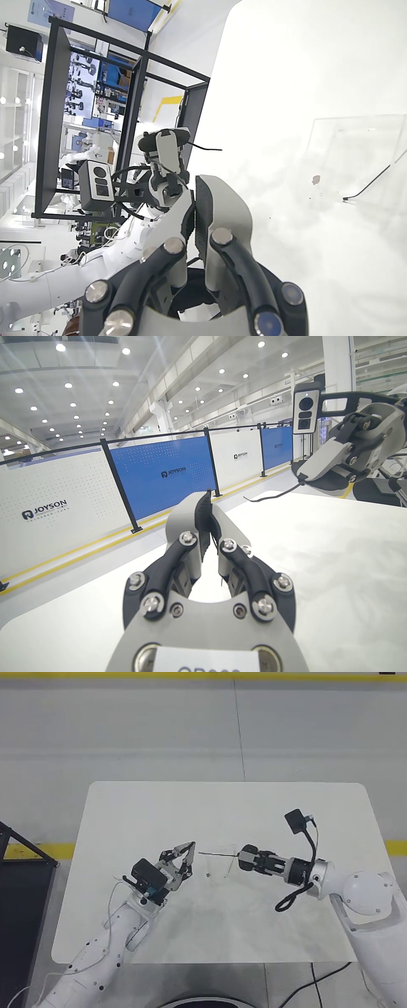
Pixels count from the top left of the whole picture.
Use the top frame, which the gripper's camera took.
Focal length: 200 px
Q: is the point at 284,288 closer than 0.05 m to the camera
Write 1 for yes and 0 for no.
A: 0
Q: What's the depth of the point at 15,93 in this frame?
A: Estimated at 3.72 m.
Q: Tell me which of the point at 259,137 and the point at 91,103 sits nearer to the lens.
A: That's the point at 259,137.
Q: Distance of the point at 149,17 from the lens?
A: I'd estimate 3.27 m.
